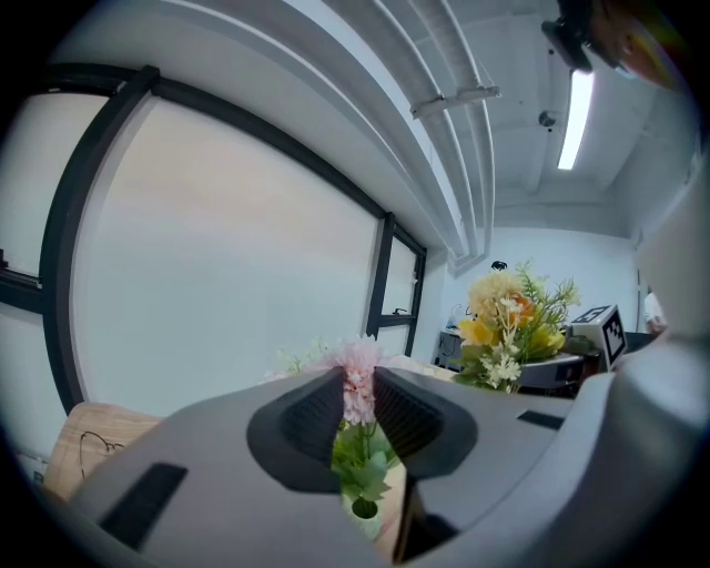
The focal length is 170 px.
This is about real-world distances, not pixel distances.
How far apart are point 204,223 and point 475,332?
2.894 ft

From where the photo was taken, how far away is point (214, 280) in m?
0.576

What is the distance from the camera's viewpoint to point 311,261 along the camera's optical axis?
93.7 cm

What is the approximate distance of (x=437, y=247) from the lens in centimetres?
195.0

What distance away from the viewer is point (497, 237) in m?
2.329

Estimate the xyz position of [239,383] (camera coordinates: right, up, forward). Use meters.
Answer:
(-0.576, -0.492, 0.653)

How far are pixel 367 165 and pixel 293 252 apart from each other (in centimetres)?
64.4

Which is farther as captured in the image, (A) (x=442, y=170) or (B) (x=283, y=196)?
(A) (x=442, y=170)

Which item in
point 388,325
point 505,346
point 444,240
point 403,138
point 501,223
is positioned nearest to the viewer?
point 505,346

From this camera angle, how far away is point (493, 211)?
1.257m

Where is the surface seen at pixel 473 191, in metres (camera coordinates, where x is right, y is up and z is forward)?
(2.259, 1.786, 2.608)

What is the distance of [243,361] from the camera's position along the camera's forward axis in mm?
677

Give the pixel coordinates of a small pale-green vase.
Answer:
(363,521)

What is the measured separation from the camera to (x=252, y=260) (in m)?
0.693

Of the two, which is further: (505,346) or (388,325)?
(388,325)

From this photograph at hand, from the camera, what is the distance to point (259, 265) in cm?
72.0

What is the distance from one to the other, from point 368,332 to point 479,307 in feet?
3.917

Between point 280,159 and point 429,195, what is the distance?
4.000ft
